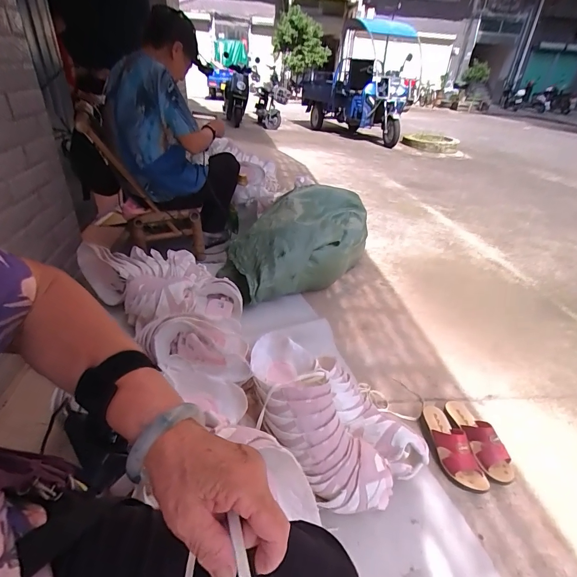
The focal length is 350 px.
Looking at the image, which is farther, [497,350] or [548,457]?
[497,350]

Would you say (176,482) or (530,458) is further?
(530,458)

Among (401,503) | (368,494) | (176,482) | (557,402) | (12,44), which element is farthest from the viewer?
(557,402)

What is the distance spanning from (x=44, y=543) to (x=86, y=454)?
0.072 metres

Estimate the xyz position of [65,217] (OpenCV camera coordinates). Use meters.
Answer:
(-0.734, -0.235, 1.158)

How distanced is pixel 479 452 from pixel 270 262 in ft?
2.741

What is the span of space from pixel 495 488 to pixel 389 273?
3.517 feet

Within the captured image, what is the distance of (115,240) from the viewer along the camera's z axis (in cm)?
166.8

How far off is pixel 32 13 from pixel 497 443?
2.024 m

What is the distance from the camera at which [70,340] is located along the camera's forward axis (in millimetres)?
286

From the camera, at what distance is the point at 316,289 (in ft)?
5.021

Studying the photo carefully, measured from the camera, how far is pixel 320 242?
1324 millimetres

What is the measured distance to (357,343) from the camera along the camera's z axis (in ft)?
4.049

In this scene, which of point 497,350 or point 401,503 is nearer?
point 401,503

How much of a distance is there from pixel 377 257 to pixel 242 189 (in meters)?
0.781

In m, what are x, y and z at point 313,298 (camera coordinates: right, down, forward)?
(0.107, 0.043, 1.479)

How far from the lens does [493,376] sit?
1192 mm

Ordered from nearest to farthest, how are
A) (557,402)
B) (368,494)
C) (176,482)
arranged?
1. (176,482)
2. (368,494)
3. (557,402)

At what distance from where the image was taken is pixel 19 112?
0.928 m

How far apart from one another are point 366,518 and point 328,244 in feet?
2.844

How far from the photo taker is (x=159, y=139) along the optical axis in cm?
127.1

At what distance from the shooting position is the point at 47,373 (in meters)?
0.304

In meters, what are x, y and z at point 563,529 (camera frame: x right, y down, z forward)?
(0.610, 0.535, 0.780)
